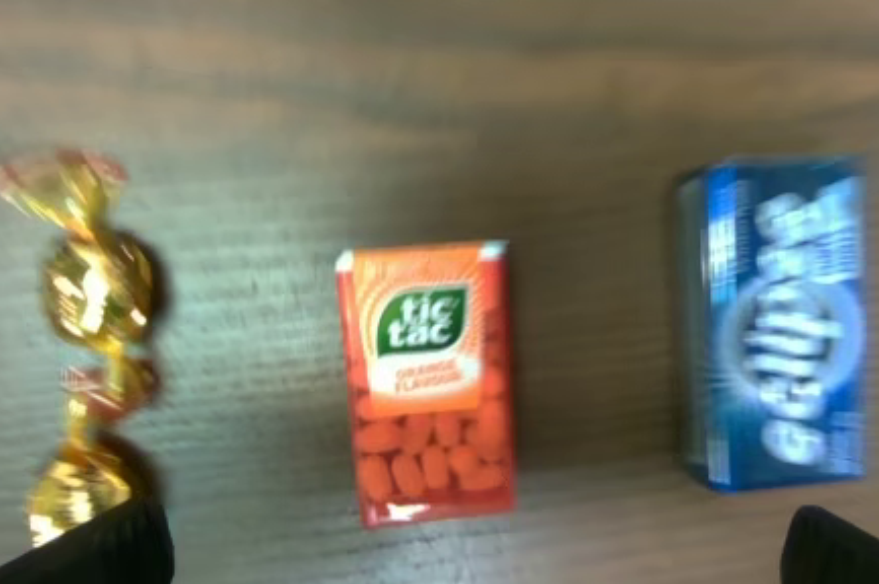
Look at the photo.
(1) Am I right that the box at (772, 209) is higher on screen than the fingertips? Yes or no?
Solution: Yes.
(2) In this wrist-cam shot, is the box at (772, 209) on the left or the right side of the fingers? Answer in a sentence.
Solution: The box at (772, 209) lies to the gripper's right.
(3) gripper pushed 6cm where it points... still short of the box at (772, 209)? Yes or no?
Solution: yes
